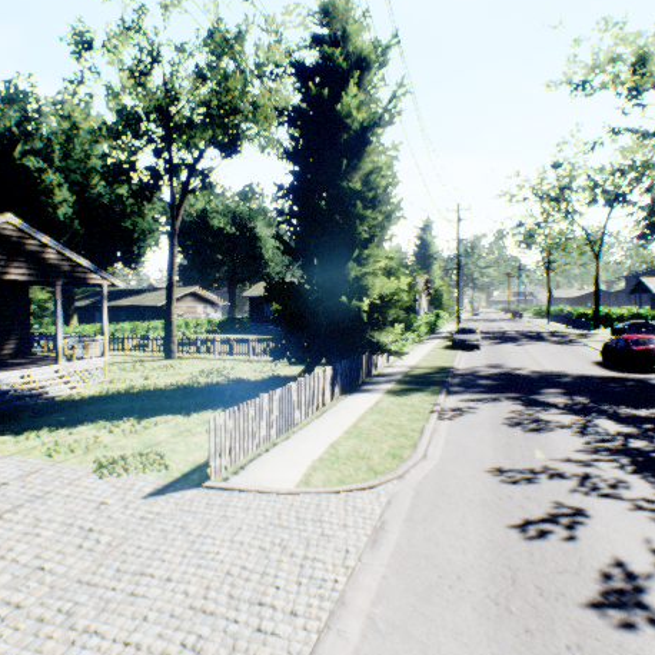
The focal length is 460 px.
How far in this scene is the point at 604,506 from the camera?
26.4ft

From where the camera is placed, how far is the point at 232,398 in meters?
16.7

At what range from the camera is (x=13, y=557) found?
6.05 m

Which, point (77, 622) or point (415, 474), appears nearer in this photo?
point (77, 622)

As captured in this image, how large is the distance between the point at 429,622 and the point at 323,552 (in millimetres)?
1726

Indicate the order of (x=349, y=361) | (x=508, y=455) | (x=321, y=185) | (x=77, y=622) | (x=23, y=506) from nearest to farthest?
(x=77, y=622), (x=23, y=506), (x=508, y=455), (x=349, y=361), (x=321, y=185)

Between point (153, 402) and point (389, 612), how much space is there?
504 inches

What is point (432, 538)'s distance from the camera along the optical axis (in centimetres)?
683

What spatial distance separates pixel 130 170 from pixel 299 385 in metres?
17.8

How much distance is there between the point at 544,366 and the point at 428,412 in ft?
45.0

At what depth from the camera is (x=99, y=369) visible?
20148mm

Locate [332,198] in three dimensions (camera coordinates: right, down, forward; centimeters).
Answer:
(14, -514, 1816)

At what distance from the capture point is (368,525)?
7.13m

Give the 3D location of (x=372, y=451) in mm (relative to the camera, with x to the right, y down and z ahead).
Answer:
(981, 2794, 10505)

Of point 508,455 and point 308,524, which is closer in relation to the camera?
point 308,524

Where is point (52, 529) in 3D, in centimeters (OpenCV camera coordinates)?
(-427, 313, 681)

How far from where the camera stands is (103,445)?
36.1 ft

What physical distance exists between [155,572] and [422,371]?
18504 millimetres

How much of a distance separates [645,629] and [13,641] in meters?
6.54

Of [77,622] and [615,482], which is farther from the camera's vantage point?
[615,482]

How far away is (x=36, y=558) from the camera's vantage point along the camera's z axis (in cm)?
603

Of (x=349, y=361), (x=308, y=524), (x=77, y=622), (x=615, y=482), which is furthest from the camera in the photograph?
(x=349, y=361)

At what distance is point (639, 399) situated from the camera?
660 inches
